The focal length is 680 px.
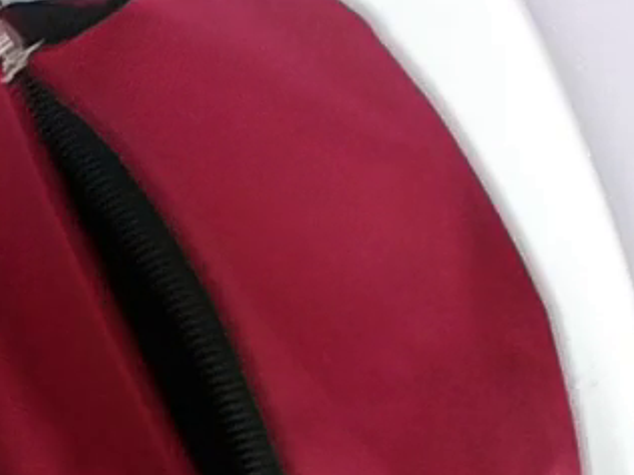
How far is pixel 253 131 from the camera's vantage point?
0.156m

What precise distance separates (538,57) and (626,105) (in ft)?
0.319

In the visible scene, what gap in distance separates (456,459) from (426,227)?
0.062 m

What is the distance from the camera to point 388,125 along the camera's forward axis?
19.6 centimetres

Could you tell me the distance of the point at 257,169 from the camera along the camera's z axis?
0.150 m

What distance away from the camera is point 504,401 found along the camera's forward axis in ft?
0.583

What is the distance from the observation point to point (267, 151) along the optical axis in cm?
15.5

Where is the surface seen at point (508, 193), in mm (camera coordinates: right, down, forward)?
(145, -35, 504)

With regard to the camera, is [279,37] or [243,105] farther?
[279,37]

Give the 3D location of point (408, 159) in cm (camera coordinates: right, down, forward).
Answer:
(2.6, -2.2, 19.2)

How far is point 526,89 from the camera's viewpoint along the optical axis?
58.6 cm

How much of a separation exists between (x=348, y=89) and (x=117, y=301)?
111 millimetres

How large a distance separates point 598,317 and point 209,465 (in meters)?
0.515

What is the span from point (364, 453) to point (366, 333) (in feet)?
0.092

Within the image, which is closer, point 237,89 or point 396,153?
point 237,89

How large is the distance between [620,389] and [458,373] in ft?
1.477

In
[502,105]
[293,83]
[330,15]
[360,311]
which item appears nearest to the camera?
[360,311]

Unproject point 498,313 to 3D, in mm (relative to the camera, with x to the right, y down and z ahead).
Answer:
(52, 21, 192)

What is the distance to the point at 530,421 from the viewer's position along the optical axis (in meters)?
0.185

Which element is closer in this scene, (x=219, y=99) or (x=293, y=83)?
(x=219, y=99)

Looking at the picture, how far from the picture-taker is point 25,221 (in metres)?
0.102

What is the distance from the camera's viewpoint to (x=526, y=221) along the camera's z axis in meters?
0.509

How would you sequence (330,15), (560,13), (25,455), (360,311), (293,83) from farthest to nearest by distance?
(560,13)
(330,15)
(293,83)
(360,311)
(25,455)
